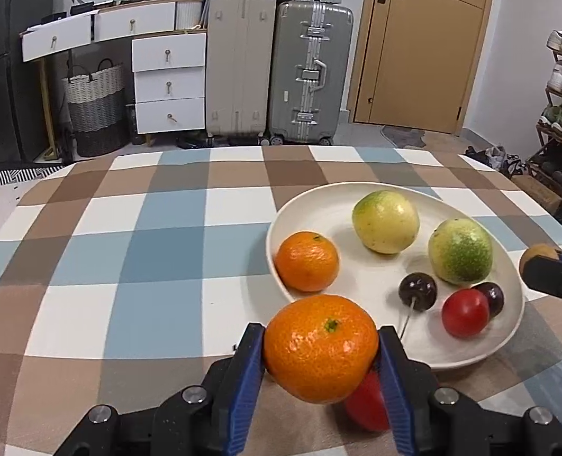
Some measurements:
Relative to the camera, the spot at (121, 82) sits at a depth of 1.54 meters.
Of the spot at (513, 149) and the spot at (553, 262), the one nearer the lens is the spot at (553, 262).
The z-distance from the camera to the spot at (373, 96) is 2.25 meters.
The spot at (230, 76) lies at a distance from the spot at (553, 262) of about 1.57 meters.
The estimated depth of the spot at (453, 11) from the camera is 1.84 meters.
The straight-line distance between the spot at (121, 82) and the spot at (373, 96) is 1.74 meters.
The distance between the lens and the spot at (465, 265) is 0.23 meters.
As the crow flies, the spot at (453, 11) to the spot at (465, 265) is 2.61 meters.
